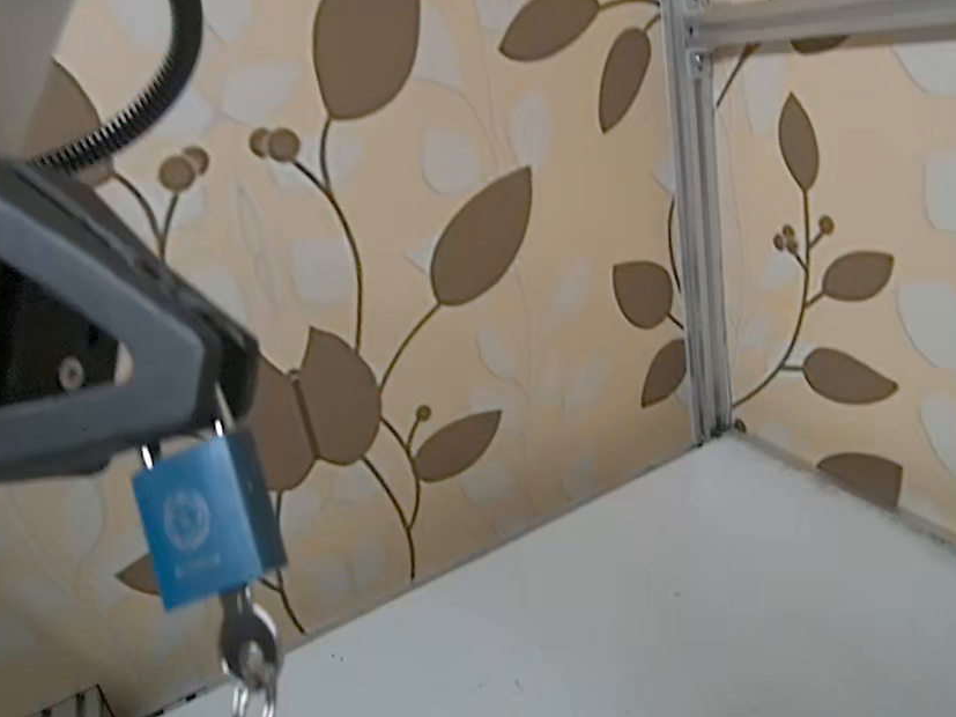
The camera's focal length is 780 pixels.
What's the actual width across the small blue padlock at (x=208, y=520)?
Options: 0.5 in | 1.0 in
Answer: 1.0 in
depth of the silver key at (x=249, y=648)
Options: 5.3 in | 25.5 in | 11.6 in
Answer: 5.3 in
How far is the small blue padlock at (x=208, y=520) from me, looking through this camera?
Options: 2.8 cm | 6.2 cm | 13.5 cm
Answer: 13.5 cm
